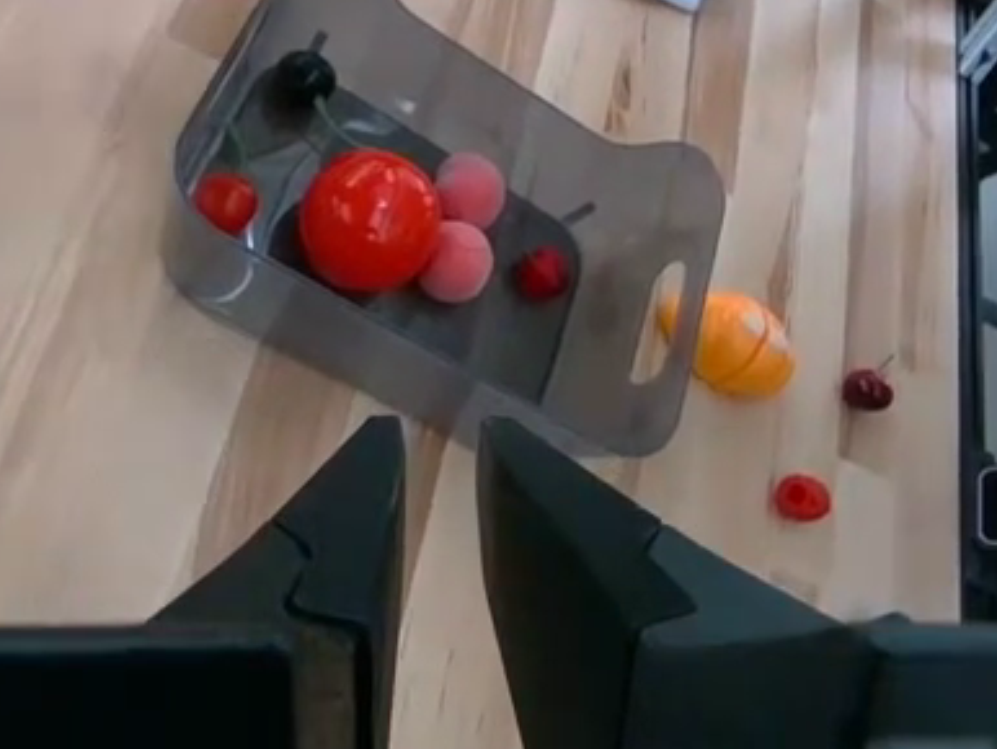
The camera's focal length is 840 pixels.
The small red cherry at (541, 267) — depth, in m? 0.374
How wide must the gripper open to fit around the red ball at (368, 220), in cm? 5.4
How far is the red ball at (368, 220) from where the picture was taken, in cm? 31.5
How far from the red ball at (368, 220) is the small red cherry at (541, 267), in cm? 9.8
